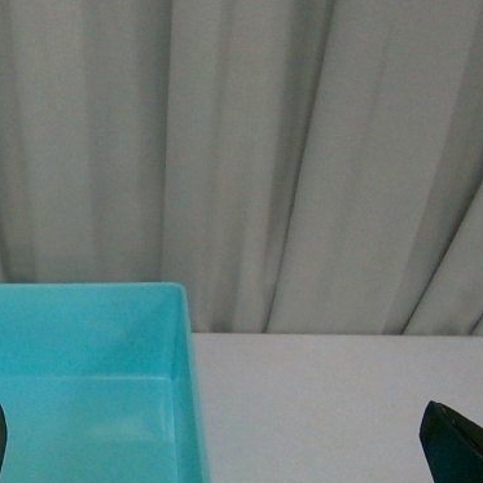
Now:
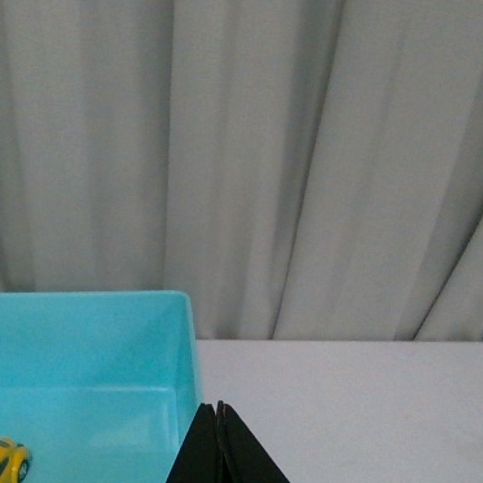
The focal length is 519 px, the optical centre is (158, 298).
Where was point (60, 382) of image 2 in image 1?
[60, 372]
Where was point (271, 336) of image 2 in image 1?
[264, 329]
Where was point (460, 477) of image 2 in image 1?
hidden
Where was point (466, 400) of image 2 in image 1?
[451, 391]
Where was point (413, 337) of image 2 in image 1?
[402, 331]
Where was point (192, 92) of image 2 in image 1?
[188, 93]
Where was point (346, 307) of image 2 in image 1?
[336, 302]
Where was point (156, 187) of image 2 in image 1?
[153, 184]
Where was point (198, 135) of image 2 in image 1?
[194, 134]
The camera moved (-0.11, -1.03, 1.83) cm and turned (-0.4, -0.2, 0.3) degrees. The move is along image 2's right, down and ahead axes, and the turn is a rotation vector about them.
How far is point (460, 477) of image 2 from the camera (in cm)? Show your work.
Same point in image 1: hidden, so can't triangulate
Estimated depth ≈ 40.9 cm
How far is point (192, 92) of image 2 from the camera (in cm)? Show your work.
Same point in image 1: (188, 93)
Lens distortion: small
With the camera's turn undone = (188, 93) rotated by (0.4, 0.2, -0.3) degrees = (189, 89)
Parallax in x = 189 − 192 = -3 px, too small to triangulate
Estimated depth ≈ 40.3 cm
